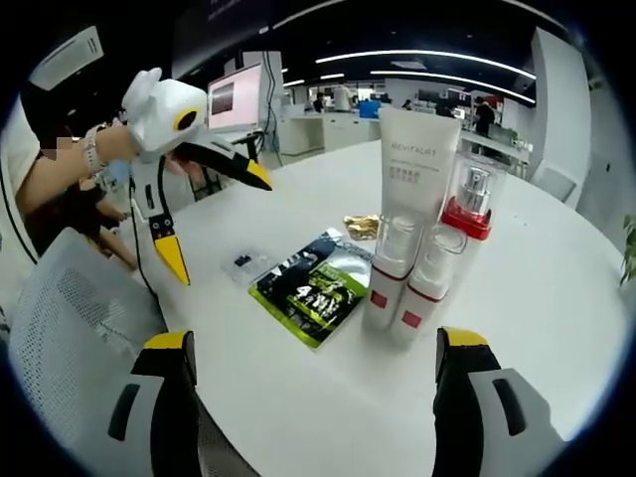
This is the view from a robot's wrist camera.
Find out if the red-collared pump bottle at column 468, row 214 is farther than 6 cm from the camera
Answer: yes
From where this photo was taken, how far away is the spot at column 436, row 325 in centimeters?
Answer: 18.2
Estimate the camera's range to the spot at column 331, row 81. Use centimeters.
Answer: 436.5
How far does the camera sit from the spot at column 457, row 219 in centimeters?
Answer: 11.4
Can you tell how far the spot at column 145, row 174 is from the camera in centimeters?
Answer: 14.6
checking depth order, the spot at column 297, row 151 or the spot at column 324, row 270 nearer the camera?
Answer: spot at column 324, row 270
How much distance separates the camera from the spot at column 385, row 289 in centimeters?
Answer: 15.1
